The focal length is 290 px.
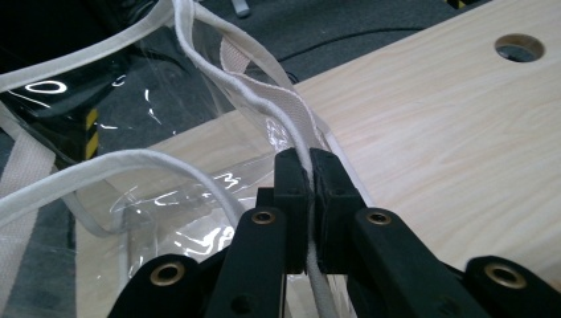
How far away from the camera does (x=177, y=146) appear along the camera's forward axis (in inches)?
13.87

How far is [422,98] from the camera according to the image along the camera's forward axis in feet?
1.07

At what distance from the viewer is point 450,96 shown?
32.2cm

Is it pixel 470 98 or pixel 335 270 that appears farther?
pixel 470 98

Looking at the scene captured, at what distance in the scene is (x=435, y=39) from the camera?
0.37m

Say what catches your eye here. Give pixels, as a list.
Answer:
- clear bag (199, 204)

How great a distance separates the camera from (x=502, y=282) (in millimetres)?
56

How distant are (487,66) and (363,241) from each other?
369 mm

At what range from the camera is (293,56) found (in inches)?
52.33

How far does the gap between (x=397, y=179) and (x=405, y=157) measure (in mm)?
28

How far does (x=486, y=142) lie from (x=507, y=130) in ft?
0.09

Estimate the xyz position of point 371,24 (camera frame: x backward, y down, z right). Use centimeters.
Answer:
(-134.8, -63.6, 42.8)

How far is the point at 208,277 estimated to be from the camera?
0.217 ft

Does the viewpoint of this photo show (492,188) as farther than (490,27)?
No

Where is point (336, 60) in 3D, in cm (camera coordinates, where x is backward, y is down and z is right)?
(-127.1, -43.9, 25.0)

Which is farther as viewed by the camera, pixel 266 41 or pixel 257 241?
pixel 266 41

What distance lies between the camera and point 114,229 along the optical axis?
0.31 meters

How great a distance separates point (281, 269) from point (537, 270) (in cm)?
27.4
